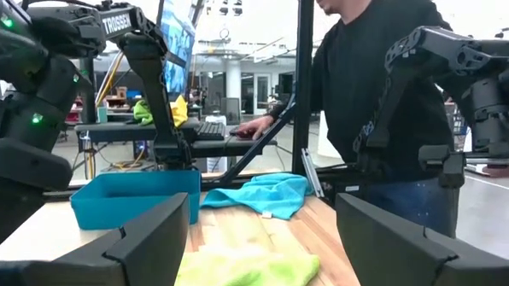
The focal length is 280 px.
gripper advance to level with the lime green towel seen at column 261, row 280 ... 0.21 metres
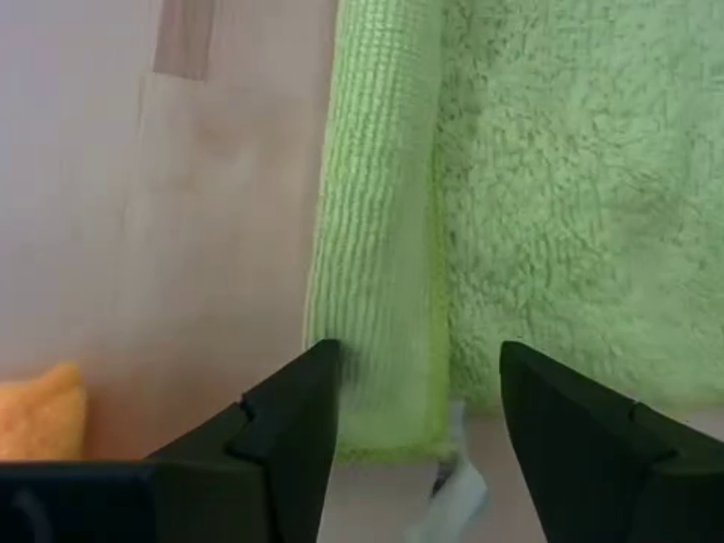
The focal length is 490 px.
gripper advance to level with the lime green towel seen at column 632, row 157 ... 0.04 metres
